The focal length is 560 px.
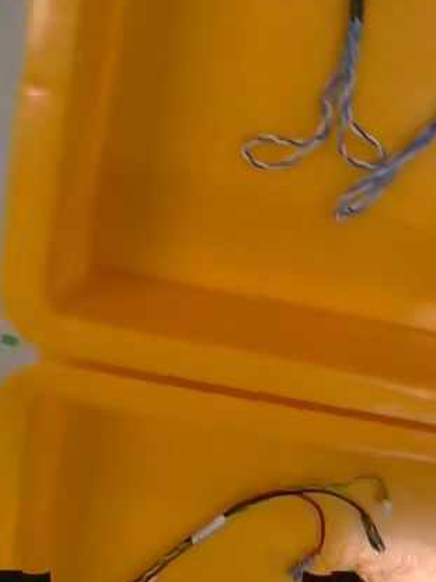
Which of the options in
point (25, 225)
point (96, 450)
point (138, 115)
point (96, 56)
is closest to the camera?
point (25, 225)

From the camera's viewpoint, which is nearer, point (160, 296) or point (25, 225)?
point (25, 225)

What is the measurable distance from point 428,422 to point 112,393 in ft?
0.397

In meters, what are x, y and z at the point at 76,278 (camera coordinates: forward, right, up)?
(0.242, -0.063, 0.005)

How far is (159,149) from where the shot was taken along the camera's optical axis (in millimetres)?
247

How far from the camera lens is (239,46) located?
0.237 metres

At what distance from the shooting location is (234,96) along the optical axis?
9.52 inches

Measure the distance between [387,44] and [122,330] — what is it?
16.1cm

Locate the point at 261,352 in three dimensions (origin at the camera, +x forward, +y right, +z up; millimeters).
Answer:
(209, 16, -23)

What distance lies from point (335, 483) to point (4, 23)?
0.890 feet

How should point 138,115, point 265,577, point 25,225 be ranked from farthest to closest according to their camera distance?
1. point 265,577
2. point 138,115
3. point 25,225

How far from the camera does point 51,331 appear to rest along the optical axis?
0.652 feet

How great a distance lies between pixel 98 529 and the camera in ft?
0.977

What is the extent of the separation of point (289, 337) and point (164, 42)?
134 millimetres

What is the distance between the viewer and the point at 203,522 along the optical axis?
0.298 m

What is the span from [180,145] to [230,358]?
100 mm

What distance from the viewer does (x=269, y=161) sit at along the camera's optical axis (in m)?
0.249

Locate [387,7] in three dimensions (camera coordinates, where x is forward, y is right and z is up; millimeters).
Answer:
(234, 69, 115)

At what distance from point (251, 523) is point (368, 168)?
0.633ft

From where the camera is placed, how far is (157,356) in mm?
204

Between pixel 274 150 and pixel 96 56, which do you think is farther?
pixel 274 150

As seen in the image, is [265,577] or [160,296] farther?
[265,577]

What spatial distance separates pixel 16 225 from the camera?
0.188 meters
